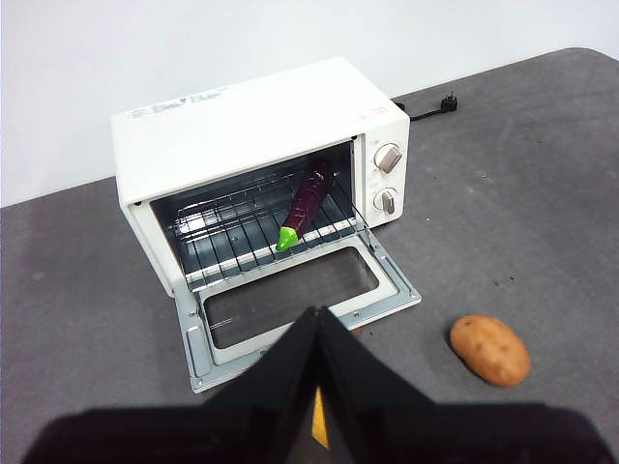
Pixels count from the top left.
What lateral correction lines the TCP up with the oven at <211, 161>?
[A] left 125 millimeters
[B] right 125 millimeters
Answer: [A] left 125 millimeters
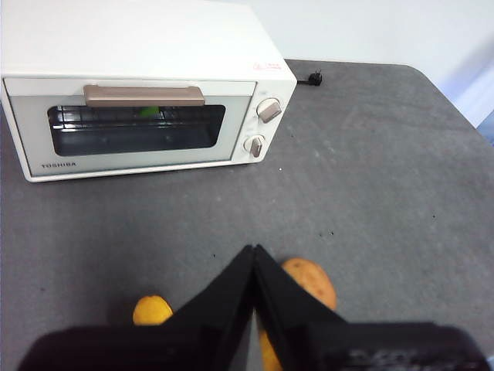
What lateral correction lines the TCP up with the handle at <98, 96>?
[A] right 168 millimeters
[B] left 168 millimeters
Answer: [B] left 168 millimeters
